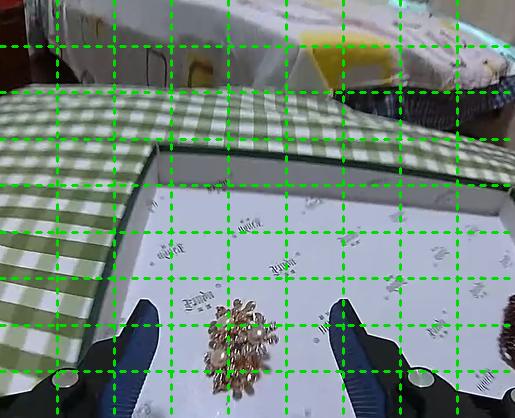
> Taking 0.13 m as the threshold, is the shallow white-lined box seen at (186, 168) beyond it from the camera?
yes
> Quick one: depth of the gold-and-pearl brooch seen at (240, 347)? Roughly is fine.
around 0.18 m
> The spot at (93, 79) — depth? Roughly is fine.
around 1.13 m
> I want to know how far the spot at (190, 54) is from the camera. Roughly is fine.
around 0.66 m
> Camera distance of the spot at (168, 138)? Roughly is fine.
around 0.34 m
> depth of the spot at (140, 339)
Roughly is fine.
around 0.10 m
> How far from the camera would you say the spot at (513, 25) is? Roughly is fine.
around 1.15 m
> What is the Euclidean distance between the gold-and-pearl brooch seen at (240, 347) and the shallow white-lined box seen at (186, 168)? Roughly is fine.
around 0.15 m
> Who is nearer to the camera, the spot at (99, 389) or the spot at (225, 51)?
the spot at (99, 389)
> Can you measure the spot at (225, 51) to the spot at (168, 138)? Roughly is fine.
around 0.32 m
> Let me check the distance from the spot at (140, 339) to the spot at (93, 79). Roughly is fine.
around 1.27 m
